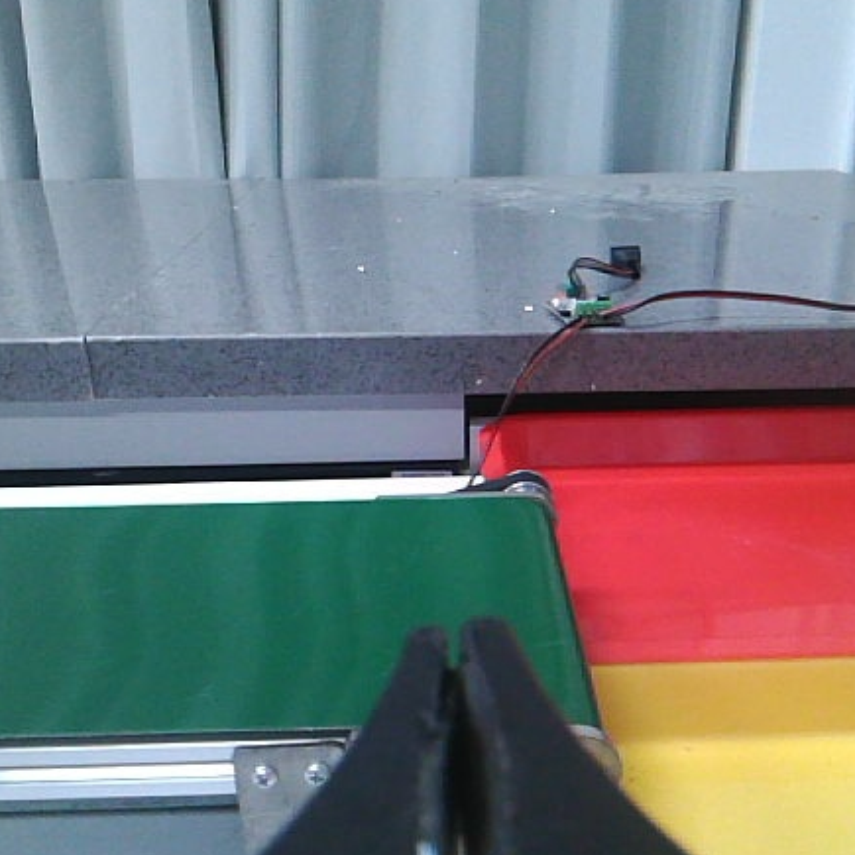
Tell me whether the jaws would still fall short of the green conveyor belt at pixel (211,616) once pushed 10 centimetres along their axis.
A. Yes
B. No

A

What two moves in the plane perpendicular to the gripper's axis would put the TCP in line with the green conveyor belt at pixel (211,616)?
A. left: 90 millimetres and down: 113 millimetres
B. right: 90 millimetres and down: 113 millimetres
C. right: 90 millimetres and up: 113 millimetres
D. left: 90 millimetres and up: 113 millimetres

A

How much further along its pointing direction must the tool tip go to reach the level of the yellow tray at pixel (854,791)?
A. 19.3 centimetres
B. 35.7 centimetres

A

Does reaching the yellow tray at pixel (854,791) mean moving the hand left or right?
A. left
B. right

B

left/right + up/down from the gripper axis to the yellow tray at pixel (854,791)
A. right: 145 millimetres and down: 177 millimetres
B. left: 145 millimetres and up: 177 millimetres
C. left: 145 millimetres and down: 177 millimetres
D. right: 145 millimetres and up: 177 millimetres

A

